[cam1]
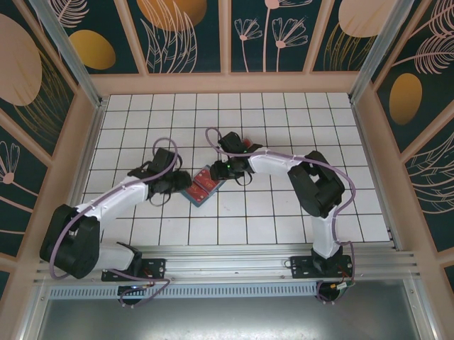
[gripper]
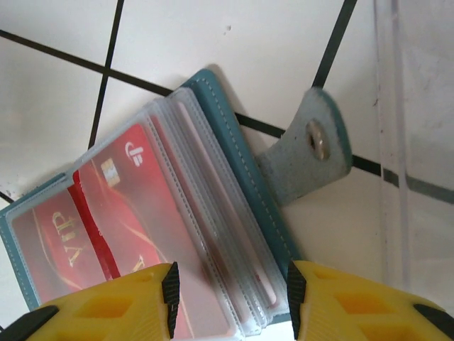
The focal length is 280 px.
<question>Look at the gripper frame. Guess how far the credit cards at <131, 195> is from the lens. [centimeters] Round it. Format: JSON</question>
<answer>{"result_cm": 12}</answer>
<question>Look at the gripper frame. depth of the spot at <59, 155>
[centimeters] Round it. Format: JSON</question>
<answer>{"result_cm": 16}</answer>
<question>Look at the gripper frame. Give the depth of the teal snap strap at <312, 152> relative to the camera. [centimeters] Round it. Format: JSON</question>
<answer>{"result_cm": 10}</answer>
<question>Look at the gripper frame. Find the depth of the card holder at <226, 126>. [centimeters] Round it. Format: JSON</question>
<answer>{"result_cm": 11}</answer>
